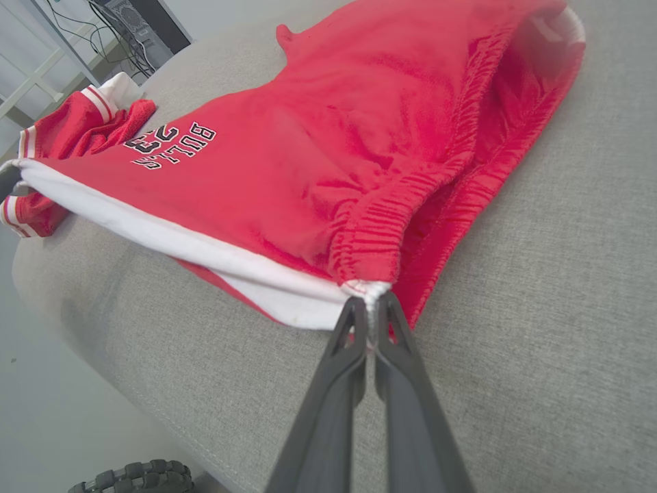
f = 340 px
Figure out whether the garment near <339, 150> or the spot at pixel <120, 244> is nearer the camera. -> the garment near <339, 150>
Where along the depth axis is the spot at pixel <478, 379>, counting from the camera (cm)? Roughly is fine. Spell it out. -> thirteen centimetres
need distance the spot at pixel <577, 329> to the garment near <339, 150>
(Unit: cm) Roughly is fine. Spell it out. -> fifteen centimetres
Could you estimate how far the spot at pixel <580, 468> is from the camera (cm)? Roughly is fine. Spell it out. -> ten centimetres
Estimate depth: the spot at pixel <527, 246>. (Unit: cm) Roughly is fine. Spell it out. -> fourteen centimetres
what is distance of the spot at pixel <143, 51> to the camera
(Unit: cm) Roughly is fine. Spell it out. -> one hundred fifty centimetres
